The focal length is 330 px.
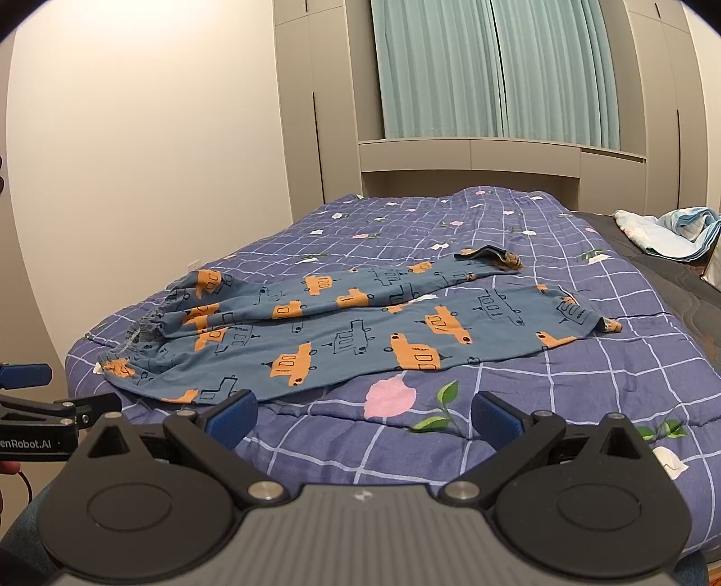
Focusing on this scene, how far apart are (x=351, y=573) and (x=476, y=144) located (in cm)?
202.3

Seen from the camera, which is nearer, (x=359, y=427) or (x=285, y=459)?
(x=285, y=459)

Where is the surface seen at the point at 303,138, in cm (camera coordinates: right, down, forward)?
(-41.5, -116.5, 199.9)

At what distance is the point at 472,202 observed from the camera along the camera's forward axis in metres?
1.177

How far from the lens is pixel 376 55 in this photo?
1.975 metres

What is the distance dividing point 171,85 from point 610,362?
1894 millimetres

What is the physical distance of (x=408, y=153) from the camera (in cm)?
183.9

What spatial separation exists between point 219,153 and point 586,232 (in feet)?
5.755

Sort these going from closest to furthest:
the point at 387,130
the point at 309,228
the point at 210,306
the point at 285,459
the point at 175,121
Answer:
the point at 285,459
the point at 210,306
the point at 309,228
the point at 175,121
the point at 387,130

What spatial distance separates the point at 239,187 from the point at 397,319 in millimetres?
1729

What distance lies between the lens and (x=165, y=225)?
1340 mm

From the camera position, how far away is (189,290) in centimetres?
44.4

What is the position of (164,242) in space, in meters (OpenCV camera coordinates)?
(-0.945, -0.330, 1.351)

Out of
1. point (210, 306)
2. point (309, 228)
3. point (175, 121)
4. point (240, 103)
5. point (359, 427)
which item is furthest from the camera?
point (240, 103)

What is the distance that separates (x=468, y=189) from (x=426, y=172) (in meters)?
0.736

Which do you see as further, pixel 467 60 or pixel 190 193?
pixel 467 60

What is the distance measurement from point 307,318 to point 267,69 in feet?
7.065

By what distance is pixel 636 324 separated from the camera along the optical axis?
327 millimetres

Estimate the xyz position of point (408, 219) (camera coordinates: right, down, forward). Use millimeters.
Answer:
(138, -296, 1027)

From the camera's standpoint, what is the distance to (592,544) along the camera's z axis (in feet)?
0.115

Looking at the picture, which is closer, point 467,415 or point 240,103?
point 467,415

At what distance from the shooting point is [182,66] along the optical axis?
1168 mm

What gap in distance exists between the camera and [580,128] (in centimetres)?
169.0
